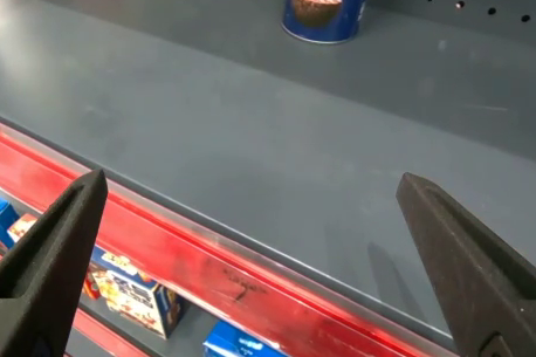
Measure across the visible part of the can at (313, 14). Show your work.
Physical span ≈ 5.6 cm
Edges: (283, 14), (362, 14)
Span in pixels = 362 - 283 = 79 px
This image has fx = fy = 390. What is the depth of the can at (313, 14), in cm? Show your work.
Distance from the camera = focal length × physical span / span in pixels = 390 × 5.6 / 79 = 27.6 cm
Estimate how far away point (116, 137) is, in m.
0.210
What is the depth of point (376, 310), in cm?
15.7
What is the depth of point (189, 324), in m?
0.501
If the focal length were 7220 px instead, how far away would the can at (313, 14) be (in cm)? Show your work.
Distance from the camera = focal length × physical span / span in pixels = 7220 × 5.6 / 79 = 511.8 cm
